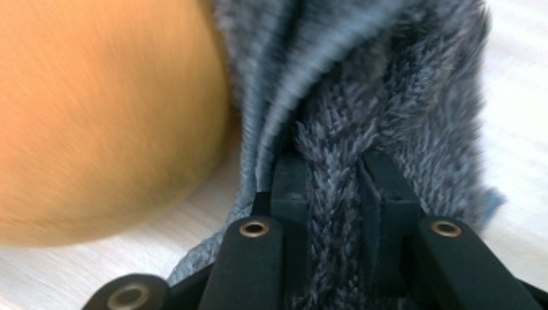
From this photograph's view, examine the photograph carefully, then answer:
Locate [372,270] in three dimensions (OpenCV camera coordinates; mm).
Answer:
(22, 26, 77)

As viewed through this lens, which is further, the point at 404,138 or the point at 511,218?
the point at 511,218

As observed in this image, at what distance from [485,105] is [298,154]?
93 mm

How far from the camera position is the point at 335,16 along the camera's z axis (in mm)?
76

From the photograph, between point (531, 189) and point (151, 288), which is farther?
point (531, 189)

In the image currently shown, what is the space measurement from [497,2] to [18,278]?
236mm

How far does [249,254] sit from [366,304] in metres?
0.04

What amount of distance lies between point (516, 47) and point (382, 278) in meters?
0.12

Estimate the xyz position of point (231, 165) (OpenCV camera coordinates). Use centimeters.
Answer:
(-1.7, 0.4, 15.0)

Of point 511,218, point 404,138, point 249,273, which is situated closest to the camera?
point 249,273

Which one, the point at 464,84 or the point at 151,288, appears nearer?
the point at 151,288

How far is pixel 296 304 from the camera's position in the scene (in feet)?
0.27

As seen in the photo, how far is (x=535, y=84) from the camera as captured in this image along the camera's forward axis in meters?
0.14

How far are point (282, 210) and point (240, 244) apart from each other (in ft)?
0.04

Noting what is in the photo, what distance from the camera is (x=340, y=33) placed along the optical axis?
0.253 feet

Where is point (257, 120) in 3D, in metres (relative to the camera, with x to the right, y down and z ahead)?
(-0.004, -0.009, 0.089)

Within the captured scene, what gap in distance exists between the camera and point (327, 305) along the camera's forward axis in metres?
0.09

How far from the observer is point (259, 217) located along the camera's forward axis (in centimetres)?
7.2

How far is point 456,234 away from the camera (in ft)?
0.21

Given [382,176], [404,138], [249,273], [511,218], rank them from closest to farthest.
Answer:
1. [249,273]
2. [382,176]
3. [404,138]
4. [511,218]

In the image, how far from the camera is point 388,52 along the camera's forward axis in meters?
0.09

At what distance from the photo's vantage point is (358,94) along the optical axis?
0.09 meters

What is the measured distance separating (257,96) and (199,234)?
0.273 feet
